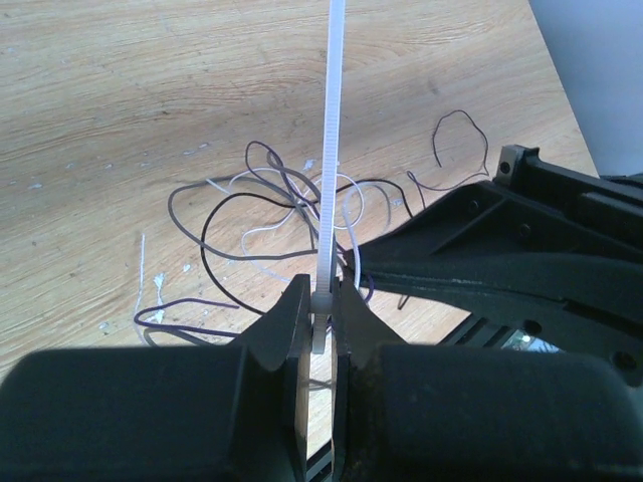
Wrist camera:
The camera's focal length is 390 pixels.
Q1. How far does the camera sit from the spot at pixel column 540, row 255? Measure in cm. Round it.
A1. 15 centimeters or so.

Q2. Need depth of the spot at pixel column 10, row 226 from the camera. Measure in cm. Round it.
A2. 28 centimeters.

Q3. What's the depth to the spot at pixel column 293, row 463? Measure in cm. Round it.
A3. Maybe 8 centimeters.

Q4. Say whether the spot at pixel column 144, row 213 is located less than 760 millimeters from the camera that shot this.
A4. Yes

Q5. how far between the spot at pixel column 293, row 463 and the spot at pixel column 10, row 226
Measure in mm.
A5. 298 millimeters or so.

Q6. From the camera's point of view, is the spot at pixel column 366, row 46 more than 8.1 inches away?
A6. Yes

